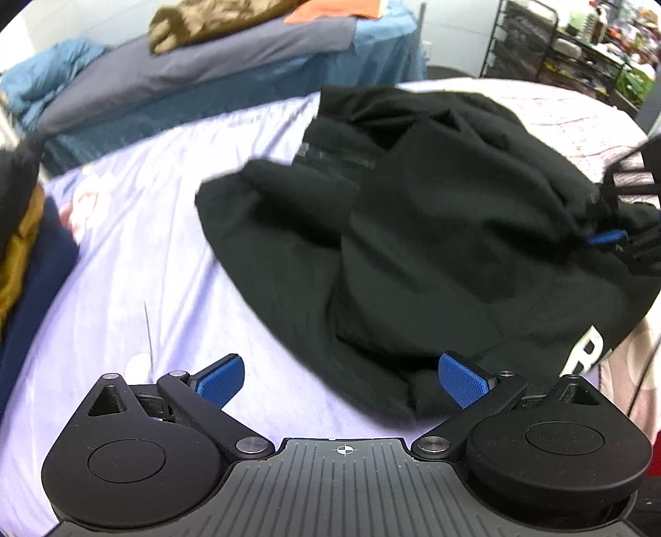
**What distance is the surface at 436,268 from the camera at?**
27.8 centimeters or so.

**From where the camera stands, is the surface at 117,479 or the surface at 391,134 closer?**
Should be the surface at 117,479.

**Tell me if the surface at 517,201 is nearer to the camera than 46 centimeters.**
yes

**Give me the range from the camera to the surface at 318,197.**
Depth: 33.7 centimeters.

**Looking at this photo, what's the depth of the surface at 255,77?**
I'd say 77.9 centimeters.

**How far is the surface at 581,269 from where the picture was taken?**
Looks like 24.1 centimeters.

